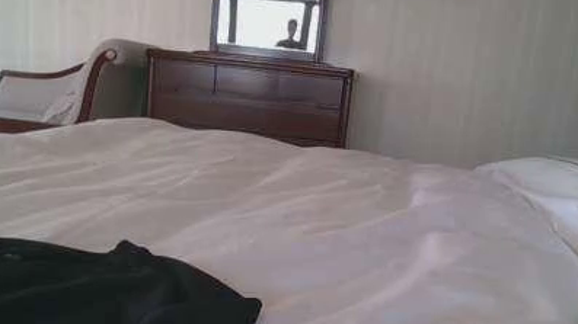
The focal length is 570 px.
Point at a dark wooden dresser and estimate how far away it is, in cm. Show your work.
Location: (283, 99)
Edges: (148, 87), (348, 107)
Size in pixels = sqrt((348 - 148)^2 + (107 - 87)^2) = 201 px
Physical size ≈ 113.4 cm
Distance = focal length * physical size / size in pixels = 570 * 113.4 / 201 = 321.6 cm
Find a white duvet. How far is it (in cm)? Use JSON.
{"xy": [374, 259], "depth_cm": 66.2}
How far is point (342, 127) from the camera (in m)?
3.14
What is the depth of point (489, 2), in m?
3.37
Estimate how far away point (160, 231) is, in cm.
65.8
